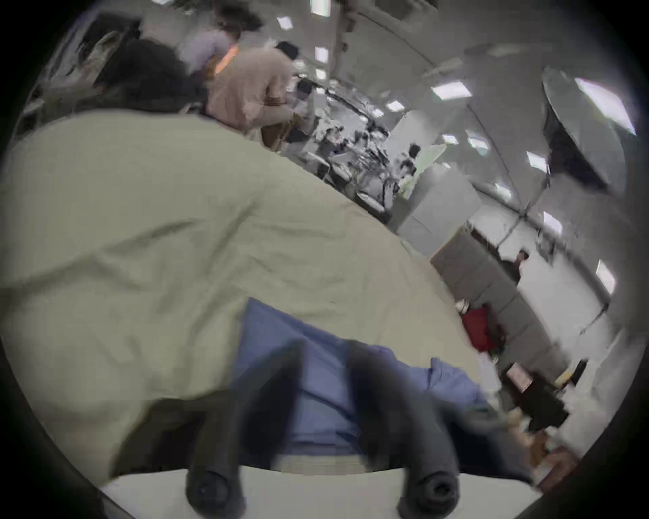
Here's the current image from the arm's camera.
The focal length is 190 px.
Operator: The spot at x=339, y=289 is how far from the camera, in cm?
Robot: Approx. 31.0 cm
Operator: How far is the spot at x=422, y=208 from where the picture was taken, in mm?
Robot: Approx. 2898 mm
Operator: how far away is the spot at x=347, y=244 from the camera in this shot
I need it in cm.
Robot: Approx. 47.3 cm
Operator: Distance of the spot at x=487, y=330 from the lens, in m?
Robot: Approx. 0.629 m
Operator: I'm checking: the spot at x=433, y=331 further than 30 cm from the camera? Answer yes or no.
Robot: Yes
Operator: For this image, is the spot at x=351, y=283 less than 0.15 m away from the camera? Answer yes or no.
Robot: No
